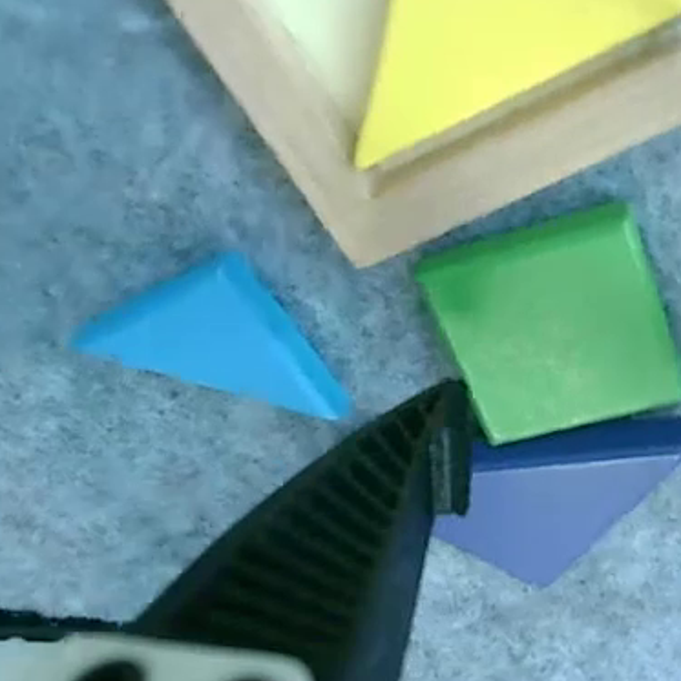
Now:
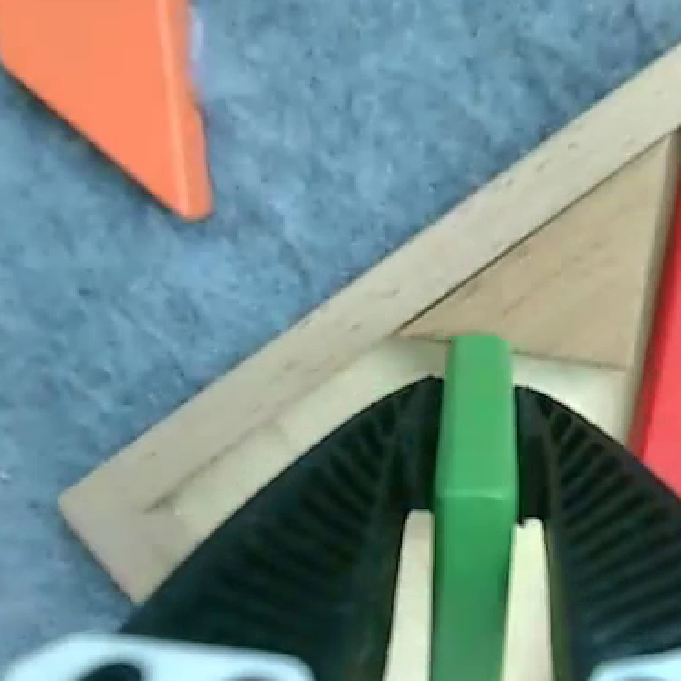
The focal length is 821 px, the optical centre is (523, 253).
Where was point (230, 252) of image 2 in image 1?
out of view
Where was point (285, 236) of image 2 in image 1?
out of view
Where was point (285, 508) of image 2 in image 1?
on the gripper
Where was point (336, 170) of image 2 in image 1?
out of view
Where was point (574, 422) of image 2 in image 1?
on the gripper
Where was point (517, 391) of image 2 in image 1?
on the gripper
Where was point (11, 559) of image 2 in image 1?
out of view
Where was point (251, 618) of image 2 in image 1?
on the gripper
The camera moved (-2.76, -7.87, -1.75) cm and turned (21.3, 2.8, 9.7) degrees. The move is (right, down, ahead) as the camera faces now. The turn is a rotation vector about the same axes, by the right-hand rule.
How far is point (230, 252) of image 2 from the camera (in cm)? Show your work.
In image 1: out of view, so can't triangulate
Depth by eye ≈ 12.6 cm
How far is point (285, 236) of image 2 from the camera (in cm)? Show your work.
In image 1: out of view, so can't triangulate
Depth by eye ≈ 12.5 cm
